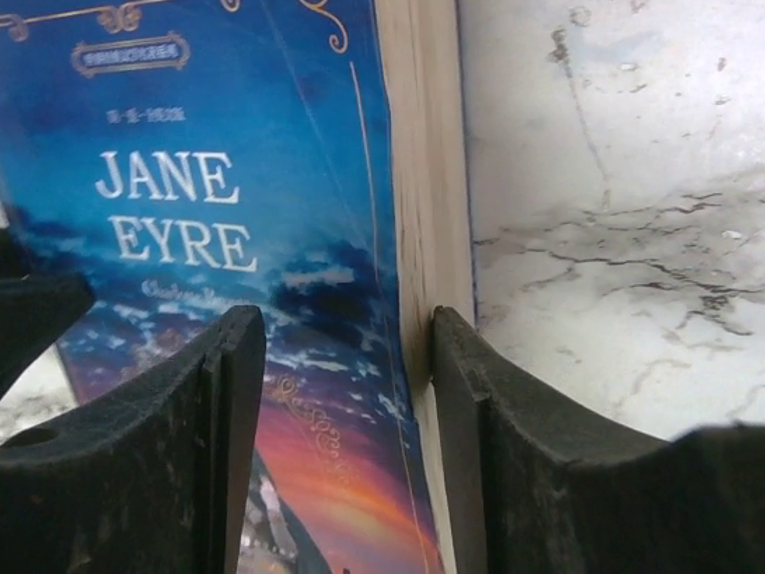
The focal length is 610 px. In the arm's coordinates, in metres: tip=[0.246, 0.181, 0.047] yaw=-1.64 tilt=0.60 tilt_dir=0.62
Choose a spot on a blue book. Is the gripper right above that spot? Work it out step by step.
Blue book: pixel (210, 94)
Spot straight below the gripper: (343, 318)
Error right in the image: about -0.029 m
Error up in the image: about 0.053 m
Image right, in the arm's axes = (cos(yaw), sin(yaw)) = (cos(-1.64), sin(-1.64)) = (-0.069, -0.998)
Image up, in the arm's axes = (-sin(yaw), cos(yaw)) = (0.998, -0.069)
Move = error right * image right + error up * image up = -0.029 * (-0.069, -0.998) + 0.053 * (0.998, -0.069) = (0.055, 0.025) m
New position = tip + move = (0.246, 0.181) + (0.055, 0.025) = (0.301, 0.206) m
Length of the move = sqrt(0.055^2 + 0.025^2) = 0.060 m
Lined up (within 0.02 m)? 0.060 >= 0.02, so no
